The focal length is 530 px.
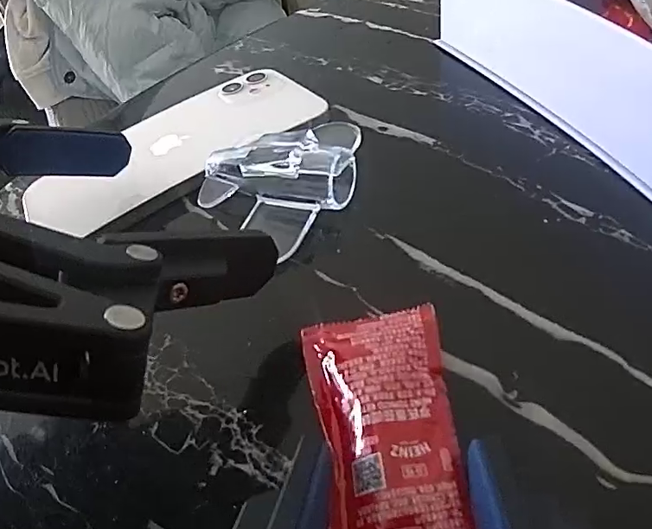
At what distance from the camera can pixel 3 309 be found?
0.077 metres

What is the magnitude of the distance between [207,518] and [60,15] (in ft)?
2.311

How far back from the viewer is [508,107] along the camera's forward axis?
23.4cm

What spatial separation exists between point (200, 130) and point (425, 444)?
17.7 cm

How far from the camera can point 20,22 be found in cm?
61.3

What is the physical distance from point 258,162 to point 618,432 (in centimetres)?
14.8

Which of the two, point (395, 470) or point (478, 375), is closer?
point (395, 470)

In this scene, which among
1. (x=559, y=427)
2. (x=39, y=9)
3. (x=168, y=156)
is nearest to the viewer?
(x=559, y=427)

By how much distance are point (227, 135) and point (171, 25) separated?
1.913 feet

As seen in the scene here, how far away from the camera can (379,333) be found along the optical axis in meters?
0.145

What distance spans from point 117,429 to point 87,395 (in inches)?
2.72

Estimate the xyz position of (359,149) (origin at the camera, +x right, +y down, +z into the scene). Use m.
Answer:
(0.013, -0.049, 0.222)

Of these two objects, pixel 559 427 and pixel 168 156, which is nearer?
pixel 559 427

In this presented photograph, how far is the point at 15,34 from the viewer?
2.035 feet

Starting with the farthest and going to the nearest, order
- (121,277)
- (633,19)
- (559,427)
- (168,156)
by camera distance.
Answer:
(633,19), (168,156), (559,427), (121,277)

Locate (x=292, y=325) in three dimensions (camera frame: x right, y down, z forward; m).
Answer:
(-0.010, 0.019, 0.162)

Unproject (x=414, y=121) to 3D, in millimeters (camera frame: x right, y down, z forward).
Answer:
(39, -66, 234)

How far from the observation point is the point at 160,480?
0.433ft

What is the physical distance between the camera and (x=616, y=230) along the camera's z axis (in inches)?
6.73

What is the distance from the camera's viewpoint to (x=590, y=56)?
0.182 meters

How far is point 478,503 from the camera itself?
0.099m

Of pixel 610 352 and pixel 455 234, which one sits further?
pixel 455 234

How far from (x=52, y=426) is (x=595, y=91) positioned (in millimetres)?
234
